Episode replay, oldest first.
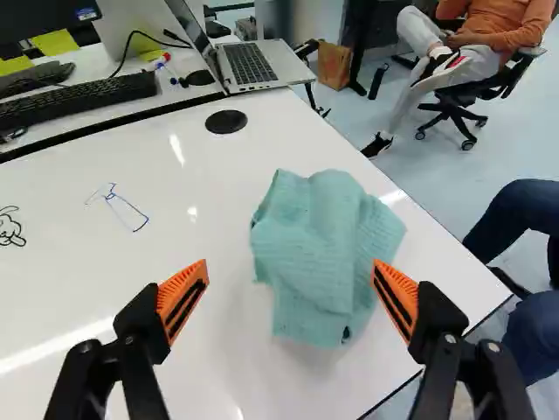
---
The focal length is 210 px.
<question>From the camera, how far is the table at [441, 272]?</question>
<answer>That's 258 millimeters.</answer>
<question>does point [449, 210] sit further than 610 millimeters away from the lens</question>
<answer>yes</answer>
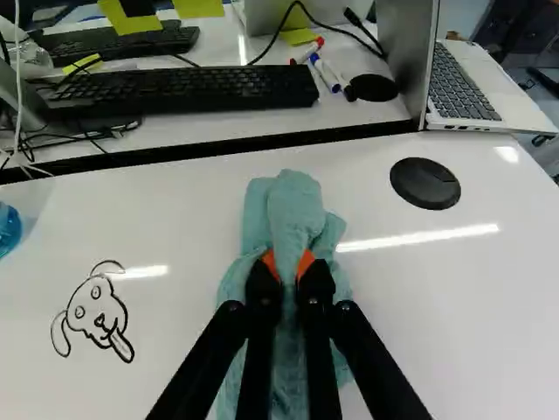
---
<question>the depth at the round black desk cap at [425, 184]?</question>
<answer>That's 277 millimeters.</answer>
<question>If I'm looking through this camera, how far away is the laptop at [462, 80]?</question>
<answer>I'd say 372 millimeters.</answer>
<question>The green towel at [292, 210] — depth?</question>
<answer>The green towel at [292, 210] sits about 163 millimeters away.</answer>
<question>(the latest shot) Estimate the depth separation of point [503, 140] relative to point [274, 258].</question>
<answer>179 millimeters, approximately.</answer>
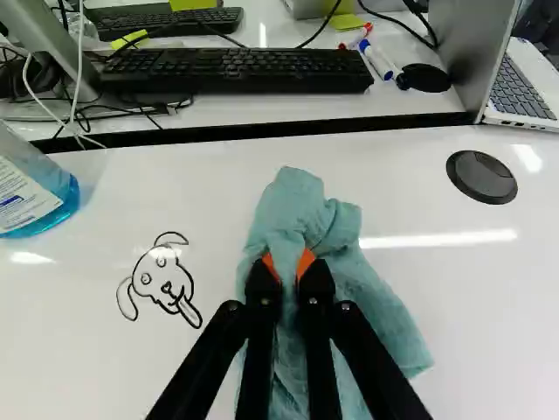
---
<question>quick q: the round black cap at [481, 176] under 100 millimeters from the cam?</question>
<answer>no</answer>
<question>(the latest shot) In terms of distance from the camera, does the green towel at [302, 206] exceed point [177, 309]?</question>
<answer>no</answer>
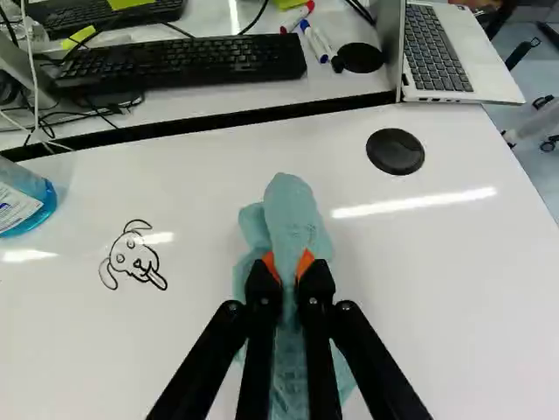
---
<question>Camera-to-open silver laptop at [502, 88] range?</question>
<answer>The camera is 356 millimeters from the open silver laptop at [502, 88].</answer>
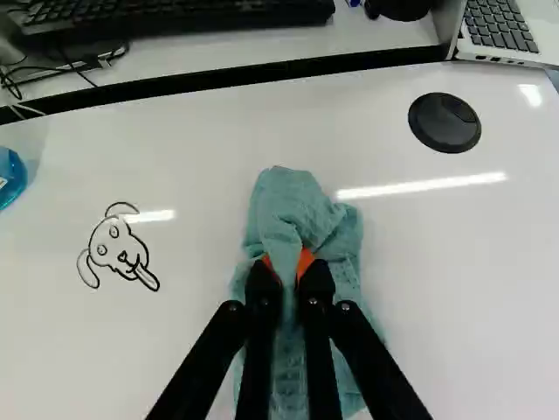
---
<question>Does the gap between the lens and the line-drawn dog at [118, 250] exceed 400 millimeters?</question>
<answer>no</answer>
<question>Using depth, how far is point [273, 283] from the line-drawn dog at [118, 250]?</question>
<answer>Just about 194 millimeters.</answer>
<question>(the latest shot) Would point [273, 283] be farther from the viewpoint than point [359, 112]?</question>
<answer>no</answer>
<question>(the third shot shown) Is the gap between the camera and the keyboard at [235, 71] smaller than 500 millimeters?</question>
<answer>yes</answer>
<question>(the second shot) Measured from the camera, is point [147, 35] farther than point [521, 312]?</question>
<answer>yes</answer>
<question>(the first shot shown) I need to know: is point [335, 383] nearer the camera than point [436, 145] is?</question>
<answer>yes</answer>
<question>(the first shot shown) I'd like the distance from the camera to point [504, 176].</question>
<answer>It's 1448 millimeters away.</answer>
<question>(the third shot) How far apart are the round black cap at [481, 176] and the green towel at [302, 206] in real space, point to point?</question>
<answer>I get 270 millimeters.</answer>
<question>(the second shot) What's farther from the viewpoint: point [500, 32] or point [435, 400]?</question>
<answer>Point [500, 32] is the more distant one.</answer>
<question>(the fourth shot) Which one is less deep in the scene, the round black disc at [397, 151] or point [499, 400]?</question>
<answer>Point [499, 400] is nearer.</answer>
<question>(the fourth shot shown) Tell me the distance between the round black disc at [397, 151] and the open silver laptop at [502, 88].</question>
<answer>Roughly 244 millimeters in a straight line.</answer>
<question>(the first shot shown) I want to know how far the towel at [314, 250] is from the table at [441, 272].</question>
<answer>I get 170 millimeters.</answer>
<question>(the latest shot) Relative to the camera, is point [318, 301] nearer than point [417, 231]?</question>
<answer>yes</answer>
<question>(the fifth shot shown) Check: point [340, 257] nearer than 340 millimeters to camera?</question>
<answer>yes</answer>
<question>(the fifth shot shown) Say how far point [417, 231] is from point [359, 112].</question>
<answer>Straight line: 161 millimeters.</answer>
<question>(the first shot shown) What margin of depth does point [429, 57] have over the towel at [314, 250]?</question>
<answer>I'd say 883 millimeters.</answer>
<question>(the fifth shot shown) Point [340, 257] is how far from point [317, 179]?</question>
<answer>Approximately 103 millimeters.</answer>
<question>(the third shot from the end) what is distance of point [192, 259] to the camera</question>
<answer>I'd estimate 223 millimeters.</answer>
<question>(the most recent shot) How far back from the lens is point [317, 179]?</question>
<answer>240 millimeters, roughly.</answer>
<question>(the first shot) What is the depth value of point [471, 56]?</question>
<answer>Its depth is about 1063 millimeters.</answer>
